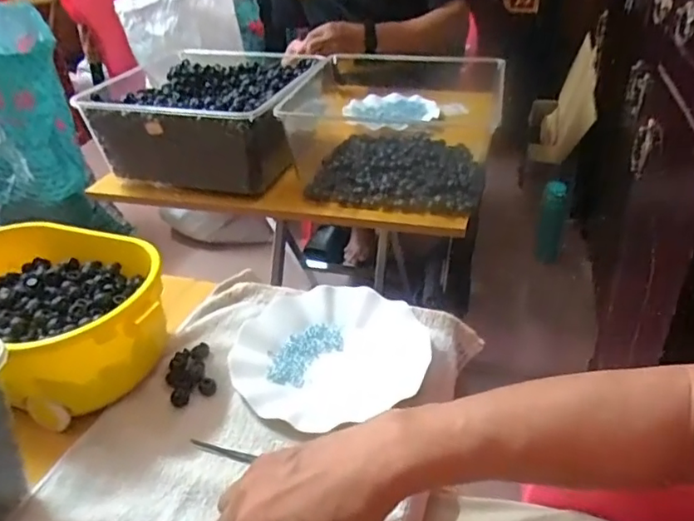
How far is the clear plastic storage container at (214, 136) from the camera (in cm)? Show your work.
Edges: (71, 104), (324, 59)
Actual size ≈ 42.4 cm
Size in the image = √((324 - 71)² + (104 - 59)²) = 257 px
Focal length ≈ 580 px
Distance from the camera = focal length · actual size / size in the image = 580 · 42.4 / 257 = 95.7 cm
